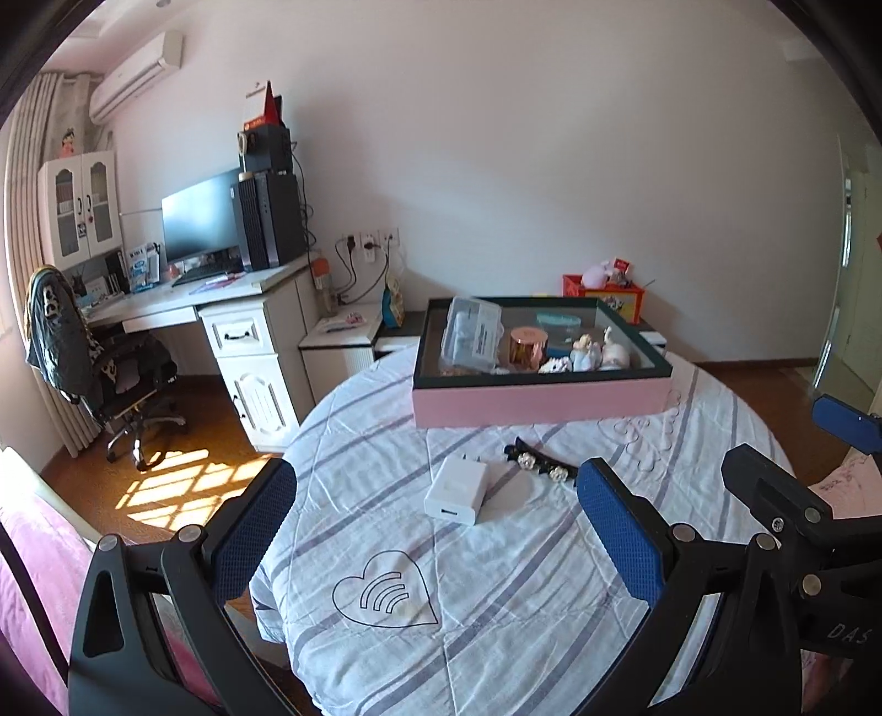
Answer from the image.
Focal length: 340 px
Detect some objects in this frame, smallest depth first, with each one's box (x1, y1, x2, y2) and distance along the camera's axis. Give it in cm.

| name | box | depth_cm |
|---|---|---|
| white power adapter | [424, 456, 488, 525] | 23.6 |
| black hair clip | [504, 437, 578, 482] | 27.4 |
| pink box | [412, 298, 672, 428] | 32.2 |
| small figurine | [570, 334, 603, 372] | 33.9 |
| small figurine | [538, 357, 573, 373] | 34.7 |
| small figurine | [600, 327, 631, 370] | 35.9 |
| clear plastic container | [440, 297, 504, 373] | 36.2 |
| black computer tower | [233, 172, 306, 271] | 103.0 |
| computer monitor | [162, 169, 240, 262] | 119.1 |
| red box | [563, 275, 646, 325] | 125.1 |

